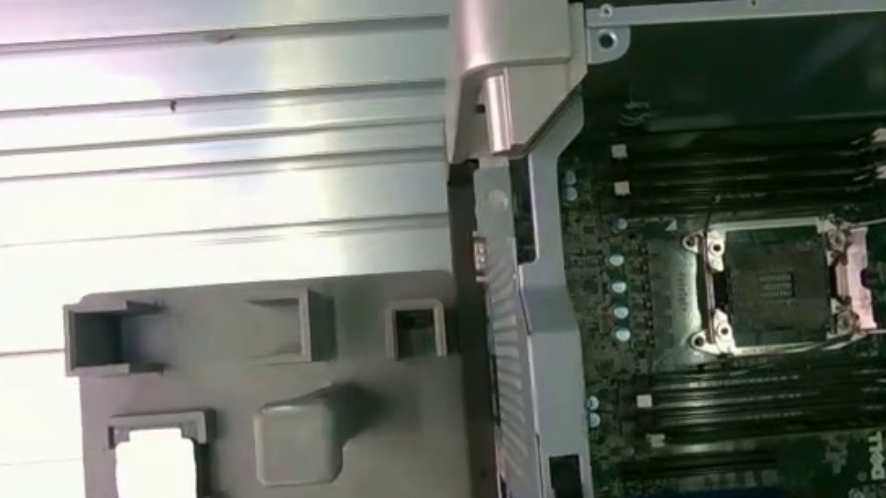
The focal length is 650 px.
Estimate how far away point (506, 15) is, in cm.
21.1
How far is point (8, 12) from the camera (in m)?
0.373
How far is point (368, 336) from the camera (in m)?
0.367
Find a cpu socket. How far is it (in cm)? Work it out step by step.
Location: (781, 288)
Edges: (699, 292), (862, 279)
Size in the image = sqrt((862 - 699)^2 + (292 - 279)^2) = 164 px
Actual size ≈ 9.1 cm
Distance = focal length * actual size / size in the image = 650 * 9.1 / 164 = 36.1 cm
